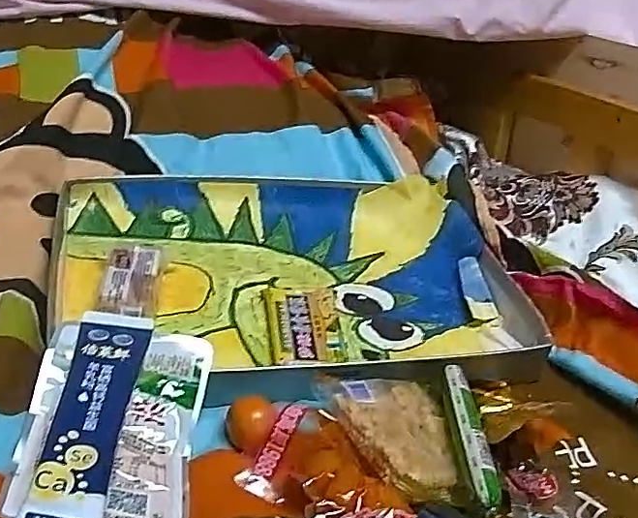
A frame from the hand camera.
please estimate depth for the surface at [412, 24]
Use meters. The depth is 0.856 m.
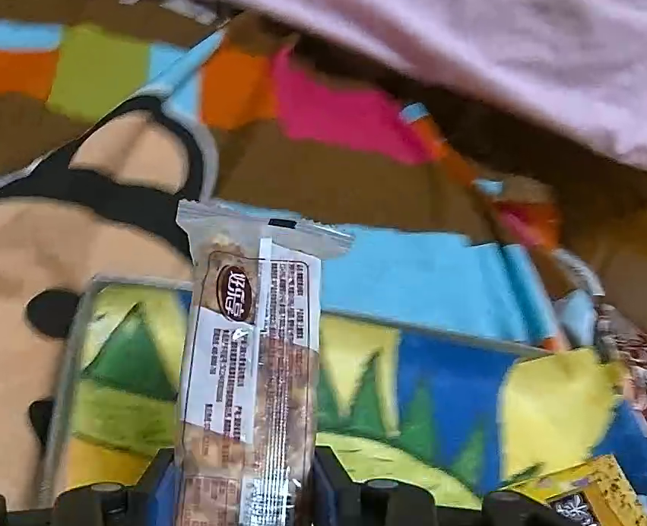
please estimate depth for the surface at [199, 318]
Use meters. The depth is 0.156 m.
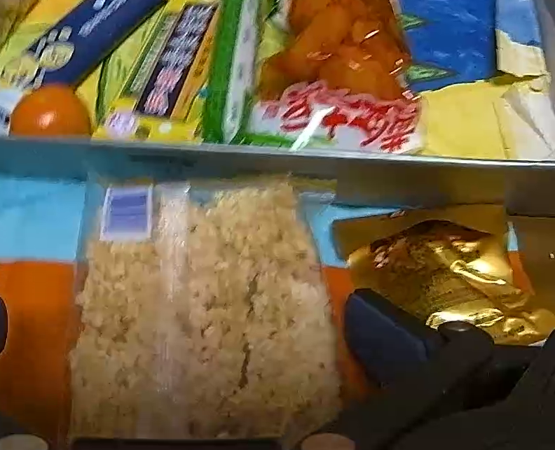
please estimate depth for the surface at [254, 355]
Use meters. The depth is 0.140 m.
